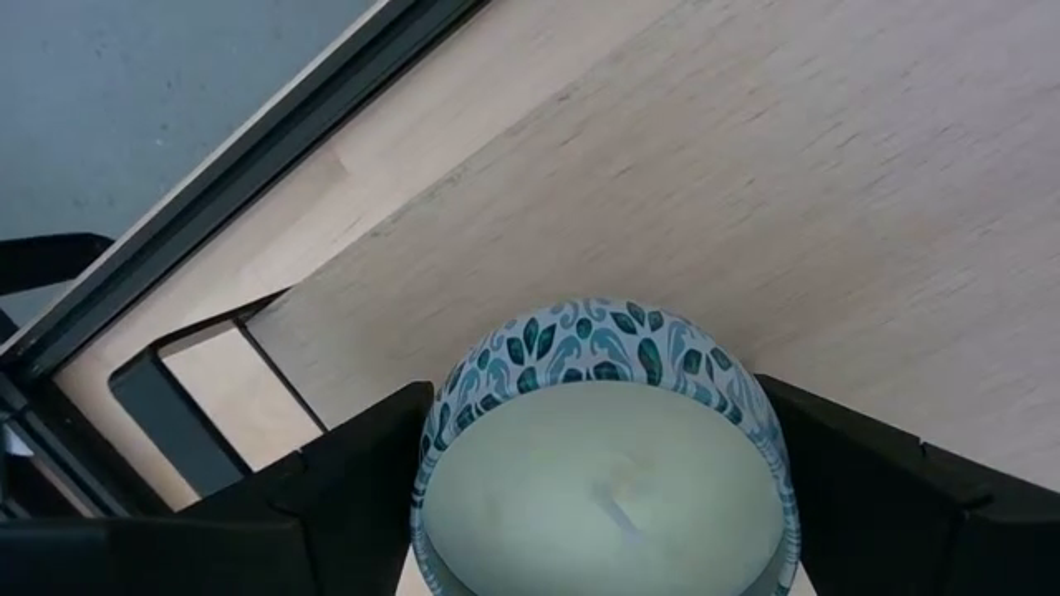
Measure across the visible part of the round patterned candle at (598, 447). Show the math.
True size ≈ 5.4 cm
Opposite edges: (421, 447), (784, 447)
Size in pixels = 784 − 421 = 363 px
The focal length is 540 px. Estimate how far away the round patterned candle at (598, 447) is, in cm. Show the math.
Distance from the camera = focal length × true size ÷ size in pixels = 540 × 5.4 ÷ 363 = 8.0 cm
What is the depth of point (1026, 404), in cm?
11.4
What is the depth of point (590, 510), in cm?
8.2
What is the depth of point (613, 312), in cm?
8.5
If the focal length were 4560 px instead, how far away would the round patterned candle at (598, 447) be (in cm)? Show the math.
Distance from the camera = focal length × true size ÷ size in pixels = 4560 × 5.4 ÷ 363 = 67.8 cm
